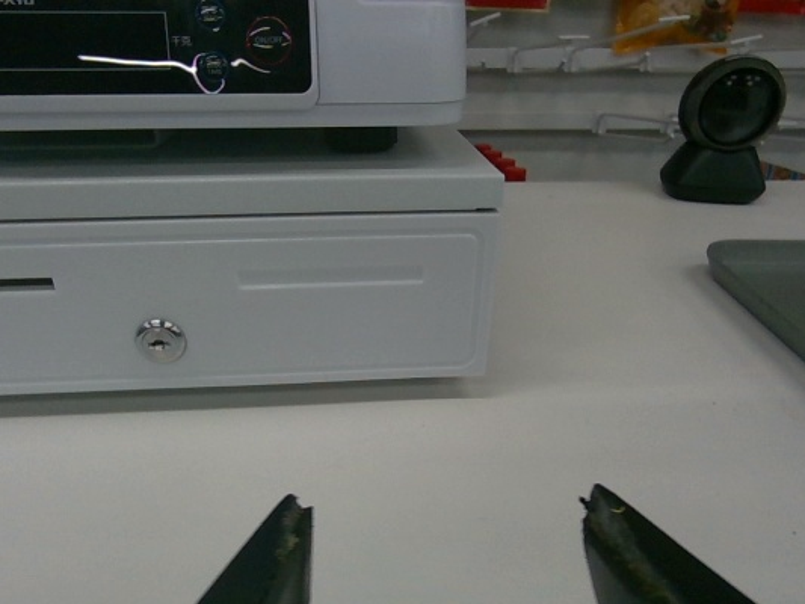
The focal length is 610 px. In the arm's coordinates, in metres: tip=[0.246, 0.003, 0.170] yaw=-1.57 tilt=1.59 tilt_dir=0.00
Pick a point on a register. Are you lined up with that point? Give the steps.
Register: pixel (180, 62)
Spot straight below the gripper: below the picture
Error right in the picture ≈ -0.086 m
Error up in the picture ≈ 0.182 m
Picture right, in the arm's axes = (cos(yaw), sin(yaw)) = (cos(-1.57), sin(-1.57)) = (0.001, -1.000)
Picture up, in the arm's axes = (-sin(yaw), cos(yaw)) = (1.000, 0.001)
Move = error right * picture right + error up * picture up = -0.086 * (0.001, -1.000) + 0.182 * (1.000, 0.001) = (0.182, 0.086) m
Target = tip + move = (0.246, 0.003) + (0.182, 0.086) = (0.428, 0.089) m
Length of the move = sqrt(0.182^2 + 0.086^2) = 0.201 m
Lined up (within 0.02 m)? 0.201 >= 0.02, so no
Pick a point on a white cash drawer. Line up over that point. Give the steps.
White cash drawer: pixel (195, 302)
Spot straight below the gripper: below the picture
Error right in the picture ≈ -0.091 m
Error up in the picture ≈ 0.173 m
Picture right, in the arm's axes = (cos(yaw), sin(yaw)) = (cos(-1.57), sin(-1.57)) = (0.001, -1.000)
Picture up, in the arm's axes = (-sin(yaw), cos(yaw)) = (1.000, 0.001)
Move = error right * picture right + error up * picture up = -0.091 * (0.001, -1.000) + 0.173 * (1.000, 0.001) = (0.173, 0.091) m
Target = tip + move = (0.246, 0.003) + (0.173, 0.091) = (0.419, 0.094) m
Length of the move = sqrt(0.173^2 + 0.091^2) = 0.195 m
Already lined up (within 0.02 m)? 0.195 >= 0.02, so no
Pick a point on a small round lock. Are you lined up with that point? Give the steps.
Small round lock: pixel (160, 340)
Spot straight below the gripper: below the picture
Error right in the picture ≈ -0.108 m
Error up in the picture ≈ 0.170 m
Picture right, in the arm's axes = (cos(yaw), sin(yaw)) = (cos(-1.57), sin(-1.57)) = (0.001, -1.000)
Picture up, in the arm's axes = (-sin(yaw), cos(yaw)) = (1.000, 0.001)
Move = error right * picture right + error up * picture up = -0.108 * (0.001, -1.000) + 0.170 * (1.000, 0.001) = (0.170, 0.108) m
Target = tip + move = (0.246, 0.003) + (0.170, 0.108) = (0.416, 0.111) m
Length of the move = sqrt(0.170^2 + 0.108^2) = 0.201 m
Lined up (within 0.02 m)? 0.201 >= 0.02, so no
